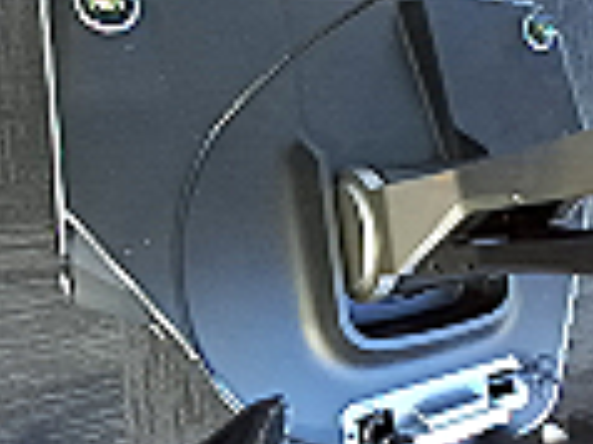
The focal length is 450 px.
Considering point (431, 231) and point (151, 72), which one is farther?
point (151, 72)

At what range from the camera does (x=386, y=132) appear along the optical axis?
1.754ft

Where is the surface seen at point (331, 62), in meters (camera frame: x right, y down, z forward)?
(0.044, -0.194, 0.546)

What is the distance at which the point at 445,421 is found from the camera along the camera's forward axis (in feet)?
1.392

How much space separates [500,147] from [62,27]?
49.2 cm

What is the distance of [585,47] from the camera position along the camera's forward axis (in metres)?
1.019

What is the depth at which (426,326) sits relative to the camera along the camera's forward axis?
0.461 m

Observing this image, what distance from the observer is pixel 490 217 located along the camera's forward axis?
0.325 metres

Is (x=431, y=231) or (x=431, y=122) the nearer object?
(x=431, y=231)

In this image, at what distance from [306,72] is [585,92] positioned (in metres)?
0.839

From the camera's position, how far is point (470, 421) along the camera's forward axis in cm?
42.5

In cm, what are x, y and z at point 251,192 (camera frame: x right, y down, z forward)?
(-4.3, -2.9, 44.4)

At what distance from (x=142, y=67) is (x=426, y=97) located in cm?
33.6

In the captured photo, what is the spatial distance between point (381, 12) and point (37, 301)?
0.621m

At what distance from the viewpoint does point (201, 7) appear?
0.471m

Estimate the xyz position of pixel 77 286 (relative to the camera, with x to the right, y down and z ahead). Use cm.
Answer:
(-20.1, 6.0, 43.1)

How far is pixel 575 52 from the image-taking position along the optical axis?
1008mm

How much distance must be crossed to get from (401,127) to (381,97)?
4.5 centimetres

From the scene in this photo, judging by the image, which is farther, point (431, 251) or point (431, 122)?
point (431, 122)

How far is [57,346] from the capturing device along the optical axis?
665 millimetres

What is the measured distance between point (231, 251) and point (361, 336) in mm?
146
